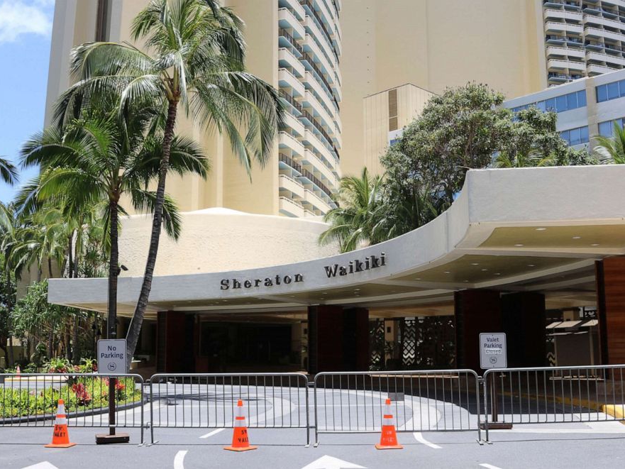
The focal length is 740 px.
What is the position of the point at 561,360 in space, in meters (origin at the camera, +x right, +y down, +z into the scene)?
(9.42, 4.75, 28.07)

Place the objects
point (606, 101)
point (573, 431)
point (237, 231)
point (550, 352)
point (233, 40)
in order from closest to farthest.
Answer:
point (573, 431), point (233, 40), point (550, 352), point (237, 231), point (606, 101)

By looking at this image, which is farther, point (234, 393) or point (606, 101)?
point (606, 101)

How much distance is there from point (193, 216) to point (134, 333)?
71.2 ft

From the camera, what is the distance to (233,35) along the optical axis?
2232 cm

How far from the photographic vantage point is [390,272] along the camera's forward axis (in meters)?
22.8

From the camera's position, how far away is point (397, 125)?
72608mm

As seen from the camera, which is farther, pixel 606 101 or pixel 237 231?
pixel 606 101

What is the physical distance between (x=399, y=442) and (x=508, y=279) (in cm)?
1355

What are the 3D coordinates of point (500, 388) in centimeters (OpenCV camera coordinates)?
(664, 544, 2618)

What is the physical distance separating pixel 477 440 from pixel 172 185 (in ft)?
168

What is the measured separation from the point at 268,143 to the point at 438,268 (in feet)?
20.5

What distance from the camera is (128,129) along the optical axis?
2302cm

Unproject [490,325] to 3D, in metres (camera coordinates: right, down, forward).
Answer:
(6.39, 3.26, 26.59)

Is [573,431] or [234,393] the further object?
[234,393]

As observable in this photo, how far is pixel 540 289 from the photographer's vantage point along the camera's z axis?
2712 centimetres

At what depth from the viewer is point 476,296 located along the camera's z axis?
2698cm

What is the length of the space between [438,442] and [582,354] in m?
16.6

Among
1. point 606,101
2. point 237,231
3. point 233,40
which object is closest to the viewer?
point 233,40

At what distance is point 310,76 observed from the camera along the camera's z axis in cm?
7426

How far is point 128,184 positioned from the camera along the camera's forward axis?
23736 millimetres

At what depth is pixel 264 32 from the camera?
68679 millimetres

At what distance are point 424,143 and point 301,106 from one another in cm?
3654
